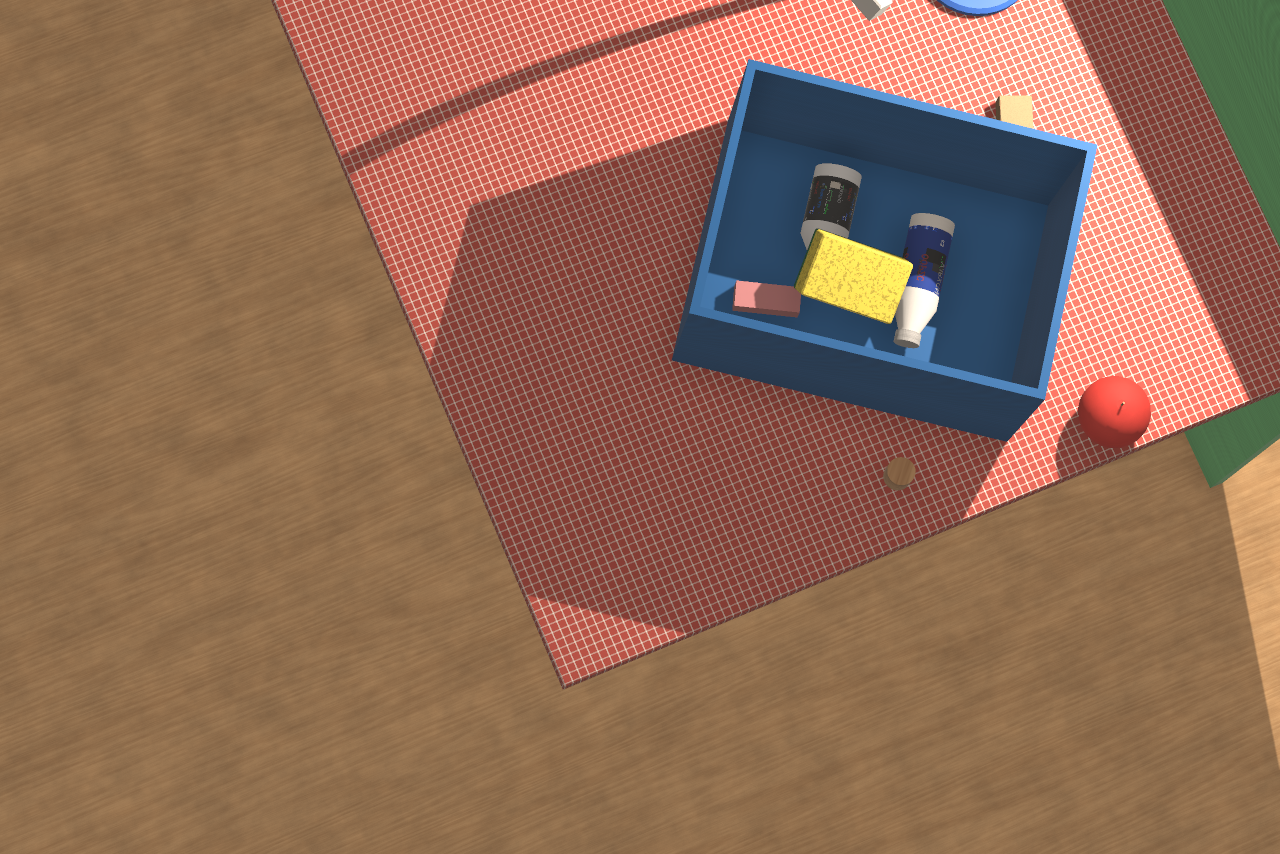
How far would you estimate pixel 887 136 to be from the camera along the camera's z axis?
3.696 m

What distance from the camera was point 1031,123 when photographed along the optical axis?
3797 millimetres

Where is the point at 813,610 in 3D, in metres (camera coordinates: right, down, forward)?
(0.240, 0.254, 4.466)

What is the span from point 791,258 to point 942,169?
204mm

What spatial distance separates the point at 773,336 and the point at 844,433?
242 millimetres

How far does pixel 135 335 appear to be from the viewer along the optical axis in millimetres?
4475

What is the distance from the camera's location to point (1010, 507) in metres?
4.519

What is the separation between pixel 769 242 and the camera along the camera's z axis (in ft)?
12.353

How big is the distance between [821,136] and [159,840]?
1366mm

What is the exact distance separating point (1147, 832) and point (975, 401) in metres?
1.072

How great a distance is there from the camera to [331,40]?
3.780m

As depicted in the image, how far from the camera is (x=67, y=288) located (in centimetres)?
448.2

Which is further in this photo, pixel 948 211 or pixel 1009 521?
pixel 1009 521

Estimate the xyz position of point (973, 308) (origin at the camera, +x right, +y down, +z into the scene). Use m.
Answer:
(0.389, -0.138, 3.767)

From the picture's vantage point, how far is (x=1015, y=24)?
12.631ft

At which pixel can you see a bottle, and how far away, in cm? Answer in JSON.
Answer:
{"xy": [923, 275], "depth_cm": 371.7}

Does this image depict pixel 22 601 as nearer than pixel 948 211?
No

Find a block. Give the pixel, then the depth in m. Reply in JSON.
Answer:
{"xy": [766, 299], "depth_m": 3.726}
